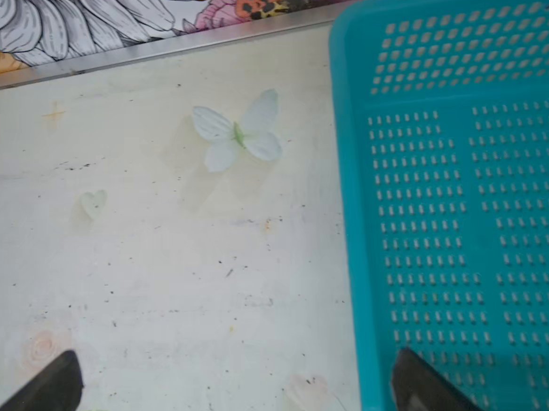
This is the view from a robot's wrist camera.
Q1. To reach the teal basket @ [515, 85], how far do I go left or right, up or down, forward or back (centimetres)? A rough figure will do. Reply in plain English.
A1. Shift 28 centimeters to the right, 3 centimeters up and 25 centimeters forward.

